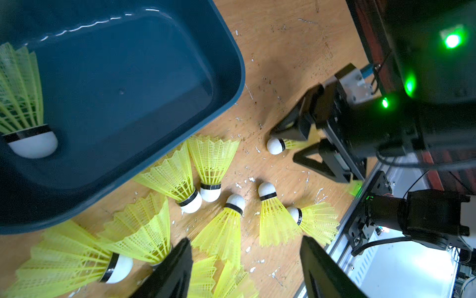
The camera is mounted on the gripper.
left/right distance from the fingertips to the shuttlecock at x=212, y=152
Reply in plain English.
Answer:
Laterally, the shuttlecock at x=212, y=152 lies away from the gripper tips by 33 mm to the left.
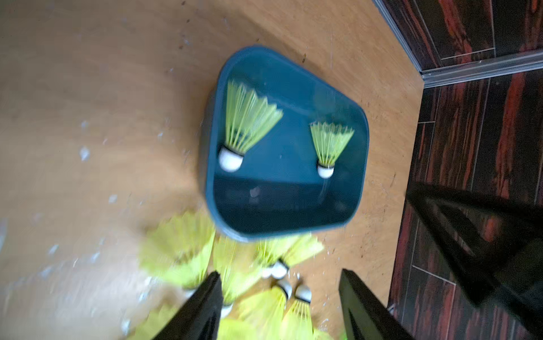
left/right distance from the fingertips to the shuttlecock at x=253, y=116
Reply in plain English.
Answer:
Laterally, the shuttlecock at x=253, y=116 lies away from the gripper tips by 22 mm to the left.
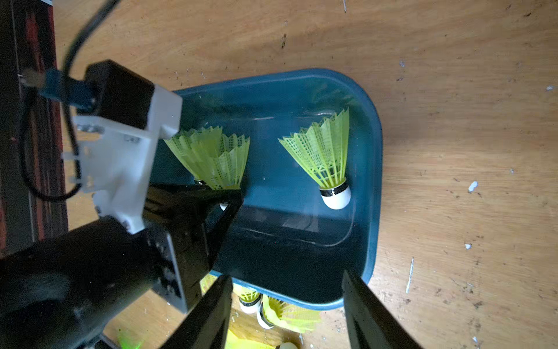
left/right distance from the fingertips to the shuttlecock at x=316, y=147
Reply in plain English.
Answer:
Laterally, the shuttlecock at x=316, y=147 lies away from the gripper tips by 27 mm to the right.
